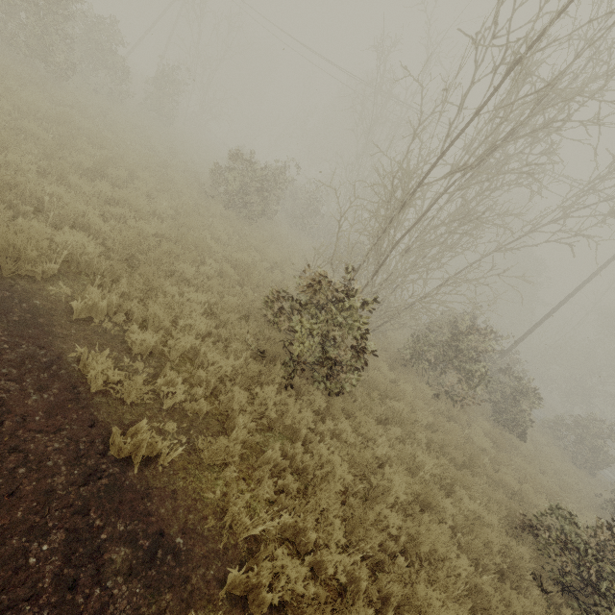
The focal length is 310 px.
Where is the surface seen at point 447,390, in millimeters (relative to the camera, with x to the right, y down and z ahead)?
(5105, 3035, 11227)

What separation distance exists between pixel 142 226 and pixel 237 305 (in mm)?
3051

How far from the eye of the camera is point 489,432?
468 inches

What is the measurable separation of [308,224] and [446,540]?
19314mm

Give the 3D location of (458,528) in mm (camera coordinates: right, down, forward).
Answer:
(2972, 4350, 6039)

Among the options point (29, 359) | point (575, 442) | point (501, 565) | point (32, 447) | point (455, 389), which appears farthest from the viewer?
point (575, 442)

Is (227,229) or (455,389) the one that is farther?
(455,389)

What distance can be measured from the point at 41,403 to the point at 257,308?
503 cm

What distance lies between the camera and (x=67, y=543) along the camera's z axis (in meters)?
2.67

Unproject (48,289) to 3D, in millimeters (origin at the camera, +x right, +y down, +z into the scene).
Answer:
(-3951, -271, 4691)

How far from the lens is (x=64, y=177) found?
7035 mm

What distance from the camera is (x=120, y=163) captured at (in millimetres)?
9656

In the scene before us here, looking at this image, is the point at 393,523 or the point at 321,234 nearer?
the point at 393,523

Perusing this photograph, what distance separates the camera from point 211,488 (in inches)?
151

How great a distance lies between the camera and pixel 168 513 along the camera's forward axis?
3330mm

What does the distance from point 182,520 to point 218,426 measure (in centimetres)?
140

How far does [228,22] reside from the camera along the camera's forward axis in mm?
25938

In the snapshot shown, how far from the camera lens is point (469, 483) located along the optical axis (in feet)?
24.4

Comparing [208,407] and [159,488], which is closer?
[159,488]

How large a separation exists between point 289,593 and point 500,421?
14.8m

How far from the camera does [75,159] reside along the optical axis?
25.8ft

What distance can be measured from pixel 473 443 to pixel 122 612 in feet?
32.6

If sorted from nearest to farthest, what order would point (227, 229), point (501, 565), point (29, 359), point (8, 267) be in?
point (29, 359) → point (8, 267) → point (501, 565) → point (227, 229)
